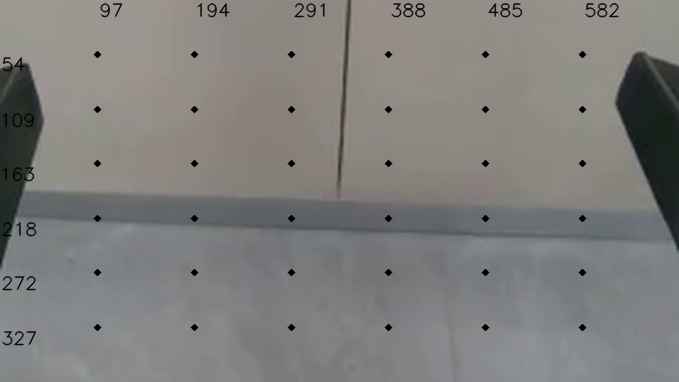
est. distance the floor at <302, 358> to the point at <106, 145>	282 mm
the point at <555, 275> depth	876 mm
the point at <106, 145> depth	728 mm
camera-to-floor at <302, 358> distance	793 mm
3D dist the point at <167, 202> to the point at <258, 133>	185 mm
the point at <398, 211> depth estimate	872 mm
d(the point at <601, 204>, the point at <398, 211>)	205 mm
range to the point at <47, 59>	651 mm
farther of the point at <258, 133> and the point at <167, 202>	The point at <167, 202>
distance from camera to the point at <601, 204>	813 mm
